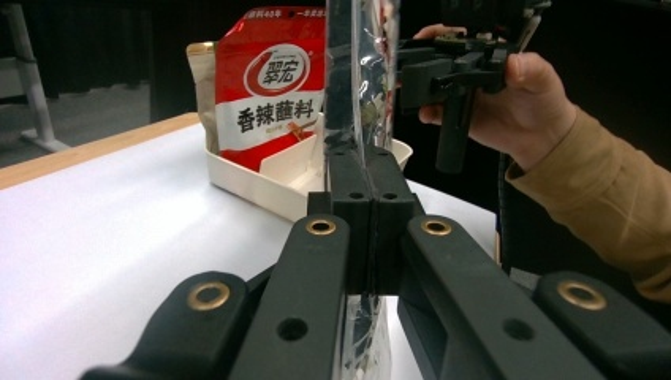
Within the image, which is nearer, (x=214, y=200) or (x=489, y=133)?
(x=489, y=133)

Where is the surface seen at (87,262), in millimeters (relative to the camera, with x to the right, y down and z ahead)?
(-218, 63, 300)

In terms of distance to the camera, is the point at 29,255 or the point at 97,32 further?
the point at 97,32

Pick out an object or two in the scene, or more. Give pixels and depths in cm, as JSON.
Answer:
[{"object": "cream tray", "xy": [263, 176], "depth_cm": 38.5}]

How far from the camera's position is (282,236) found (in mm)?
375

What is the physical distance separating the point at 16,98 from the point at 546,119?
196.4 cm

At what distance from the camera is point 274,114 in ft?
1.391

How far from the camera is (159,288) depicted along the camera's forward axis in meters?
0.292

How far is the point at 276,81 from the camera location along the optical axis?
0.399m

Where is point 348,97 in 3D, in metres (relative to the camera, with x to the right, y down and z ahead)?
(0.004, -0.031, 0.114)

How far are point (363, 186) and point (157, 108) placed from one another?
149.5 centimetres

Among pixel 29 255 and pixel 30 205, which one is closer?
pixel 29 255

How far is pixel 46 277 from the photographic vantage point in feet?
0.916

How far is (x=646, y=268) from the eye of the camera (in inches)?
12.67

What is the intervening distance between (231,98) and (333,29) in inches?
11.23

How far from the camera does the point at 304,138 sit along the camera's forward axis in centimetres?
47.5

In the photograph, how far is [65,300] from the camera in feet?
0.875

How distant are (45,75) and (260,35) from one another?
2182 millimetres
